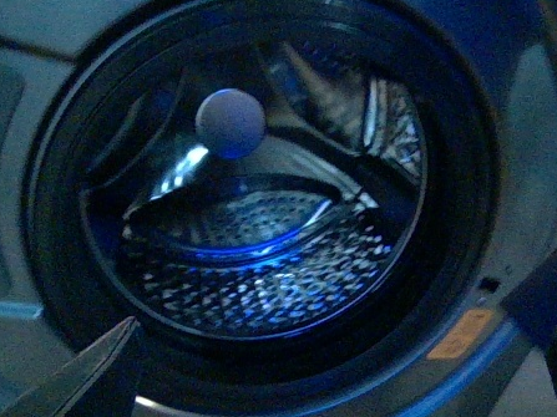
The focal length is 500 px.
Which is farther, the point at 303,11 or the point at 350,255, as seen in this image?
the point at 350,255

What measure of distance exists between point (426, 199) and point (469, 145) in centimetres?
8.1

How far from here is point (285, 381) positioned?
1.538 ft

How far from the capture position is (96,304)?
39.4cm

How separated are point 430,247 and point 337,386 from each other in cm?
16.3

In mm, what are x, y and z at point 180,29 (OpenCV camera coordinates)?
(-57, -105, 300)

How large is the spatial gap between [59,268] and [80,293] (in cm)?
2.9

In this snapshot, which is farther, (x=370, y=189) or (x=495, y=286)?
(x=370, y=189)

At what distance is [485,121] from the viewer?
381 millimetres

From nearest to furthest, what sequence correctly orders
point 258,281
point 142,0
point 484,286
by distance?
point 142,0 < point 484,286 < point 258,281

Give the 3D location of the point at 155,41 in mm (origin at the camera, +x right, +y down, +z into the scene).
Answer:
(-72, -98, 301)

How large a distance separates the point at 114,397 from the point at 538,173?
40.4 centimetres

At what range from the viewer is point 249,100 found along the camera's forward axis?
2.492 feet

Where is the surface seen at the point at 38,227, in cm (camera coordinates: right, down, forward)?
(-16.2, 1.3, 34.0)

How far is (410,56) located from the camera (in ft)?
1.12

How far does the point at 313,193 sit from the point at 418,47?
0.52 m

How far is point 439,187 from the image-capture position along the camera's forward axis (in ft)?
1.47

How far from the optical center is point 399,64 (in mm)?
343

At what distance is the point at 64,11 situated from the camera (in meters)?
0.28

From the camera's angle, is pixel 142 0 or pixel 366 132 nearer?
pixel 142 0

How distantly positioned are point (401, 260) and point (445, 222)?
2.60 inches

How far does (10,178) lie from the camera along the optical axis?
321 mm

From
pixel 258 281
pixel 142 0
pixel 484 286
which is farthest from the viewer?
pixel 258 281
